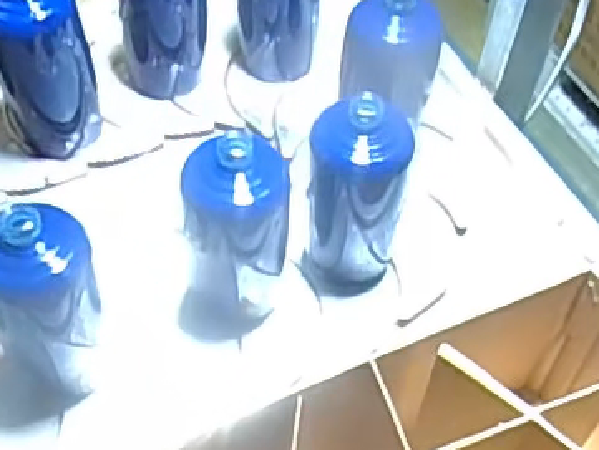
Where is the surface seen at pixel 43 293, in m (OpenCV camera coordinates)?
(-0.179, 0.048, 0.659)

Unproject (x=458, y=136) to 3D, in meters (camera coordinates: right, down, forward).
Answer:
(0.160, -0.088, 0.929)

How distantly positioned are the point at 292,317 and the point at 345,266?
0.06 m

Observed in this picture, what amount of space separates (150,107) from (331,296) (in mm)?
285

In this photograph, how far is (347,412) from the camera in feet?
2.29

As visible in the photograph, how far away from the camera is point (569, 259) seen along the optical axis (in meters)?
0.83

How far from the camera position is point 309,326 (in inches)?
31.45

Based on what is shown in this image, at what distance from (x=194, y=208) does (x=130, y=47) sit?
280 mm

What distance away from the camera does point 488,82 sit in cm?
92.8

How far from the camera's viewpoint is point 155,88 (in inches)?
37.11

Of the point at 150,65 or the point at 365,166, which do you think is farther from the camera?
the point at 150,65

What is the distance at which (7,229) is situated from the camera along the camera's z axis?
61.8 centimetres

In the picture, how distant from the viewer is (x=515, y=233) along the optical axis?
0.85m

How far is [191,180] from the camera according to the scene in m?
0.70

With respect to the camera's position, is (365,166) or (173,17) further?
(173,17)

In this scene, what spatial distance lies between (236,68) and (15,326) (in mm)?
407

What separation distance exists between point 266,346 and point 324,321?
2.21 inches

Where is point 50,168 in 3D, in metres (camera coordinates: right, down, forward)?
(-0.235, -0.053, 0.894)

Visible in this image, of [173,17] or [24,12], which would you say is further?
[173,17]

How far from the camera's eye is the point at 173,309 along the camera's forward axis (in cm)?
77.0

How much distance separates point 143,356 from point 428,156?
0.34 m
